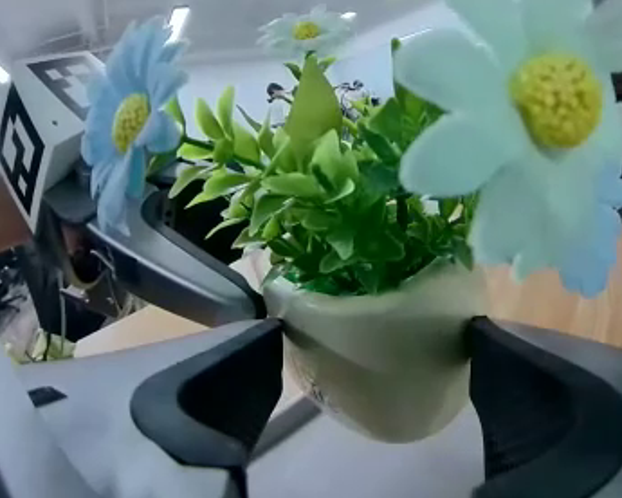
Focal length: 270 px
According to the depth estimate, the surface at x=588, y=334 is 7.8 in from the camera.
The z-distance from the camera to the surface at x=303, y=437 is 9.6 in.
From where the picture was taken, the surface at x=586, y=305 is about 8.8 in away.
